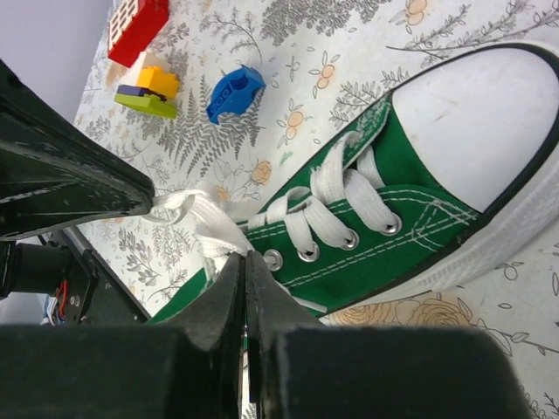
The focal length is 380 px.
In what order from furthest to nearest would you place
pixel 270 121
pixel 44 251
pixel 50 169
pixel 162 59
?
pixel 44 251 > pixel 162 59 > pixel 270 121 > pixel 50 169

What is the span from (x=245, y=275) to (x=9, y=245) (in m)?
0.436

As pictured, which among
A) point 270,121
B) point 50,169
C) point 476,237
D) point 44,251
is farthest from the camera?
point 44,251

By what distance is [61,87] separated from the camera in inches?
26.50

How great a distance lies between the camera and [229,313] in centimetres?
8.4

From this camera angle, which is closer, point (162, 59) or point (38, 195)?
point (38, 195)

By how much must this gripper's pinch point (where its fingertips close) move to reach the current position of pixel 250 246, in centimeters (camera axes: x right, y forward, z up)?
(0.1, 1.1, 0.4)

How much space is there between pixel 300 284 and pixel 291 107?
0.145 meters

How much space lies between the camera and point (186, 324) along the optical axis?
0.077 meters

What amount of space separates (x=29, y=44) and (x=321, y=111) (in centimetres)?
63.8

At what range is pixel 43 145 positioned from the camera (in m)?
0.158

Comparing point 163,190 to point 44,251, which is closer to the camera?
point 163,190

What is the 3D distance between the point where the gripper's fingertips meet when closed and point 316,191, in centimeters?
4.3

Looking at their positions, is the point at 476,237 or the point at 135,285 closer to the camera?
the point at 476,237

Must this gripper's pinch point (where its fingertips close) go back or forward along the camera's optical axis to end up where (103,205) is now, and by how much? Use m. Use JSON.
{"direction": "forward", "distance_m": 0.034}

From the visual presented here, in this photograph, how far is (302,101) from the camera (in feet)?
0.858

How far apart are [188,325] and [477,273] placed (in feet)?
0.416

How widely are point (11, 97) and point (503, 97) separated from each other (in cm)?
19.8

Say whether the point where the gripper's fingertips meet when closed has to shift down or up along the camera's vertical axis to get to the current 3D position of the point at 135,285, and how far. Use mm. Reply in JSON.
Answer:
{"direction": "down", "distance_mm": 56}

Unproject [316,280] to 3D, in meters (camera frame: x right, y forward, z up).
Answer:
(0.016, 0.166, -0.031)

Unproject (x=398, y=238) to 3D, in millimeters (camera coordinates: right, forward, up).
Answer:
(46, 151, -11)

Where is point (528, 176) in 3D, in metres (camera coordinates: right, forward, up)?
(0.083, 0.132, 0.011)

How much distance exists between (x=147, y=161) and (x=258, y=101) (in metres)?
0.170

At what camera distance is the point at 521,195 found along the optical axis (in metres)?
0.134

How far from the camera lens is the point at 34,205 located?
0.181 meters

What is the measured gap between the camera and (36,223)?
0.183 m

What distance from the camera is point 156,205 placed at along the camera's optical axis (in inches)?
7.50
